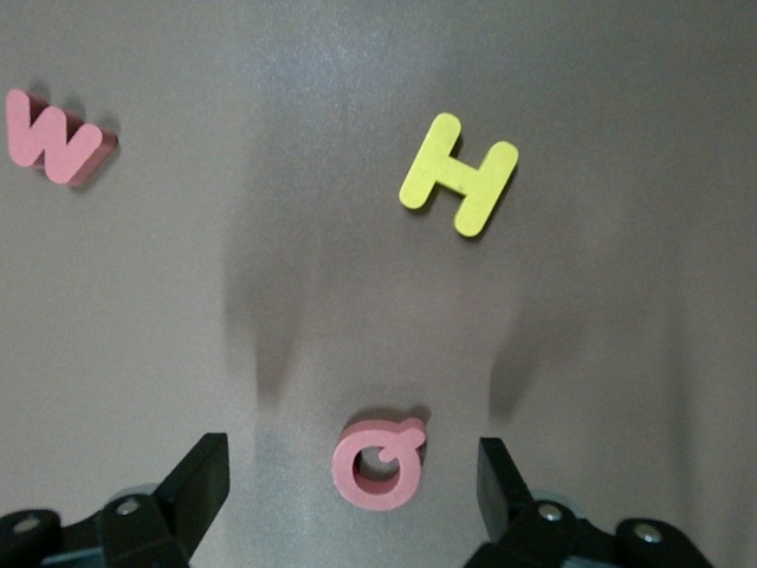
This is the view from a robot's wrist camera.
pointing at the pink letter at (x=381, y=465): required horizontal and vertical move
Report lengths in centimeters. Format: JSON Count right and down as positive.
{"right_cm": 1.0, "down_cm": 0.5}
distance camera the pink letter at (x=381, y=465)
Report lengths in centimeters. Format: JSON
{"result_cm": 17.1}
